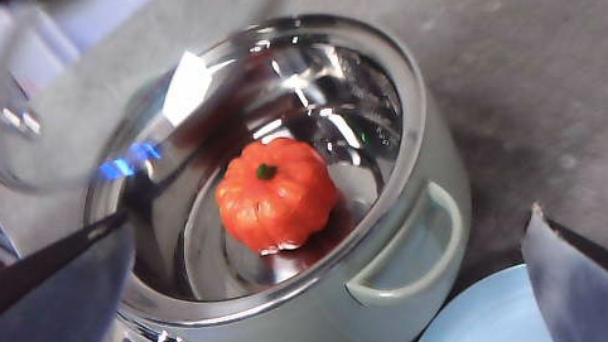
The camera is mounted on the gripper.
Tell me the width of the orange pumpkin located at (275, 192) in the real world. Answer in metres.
Just about 0.080 m.
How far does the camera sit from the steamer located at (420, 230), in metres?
Close to 0.306 m.
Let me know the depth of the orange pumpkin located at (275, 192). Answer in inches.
I'd say 14.6 in.
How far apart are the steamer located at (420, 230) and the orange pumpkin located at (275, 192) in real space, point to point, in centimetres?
It's about 10.6 cm.
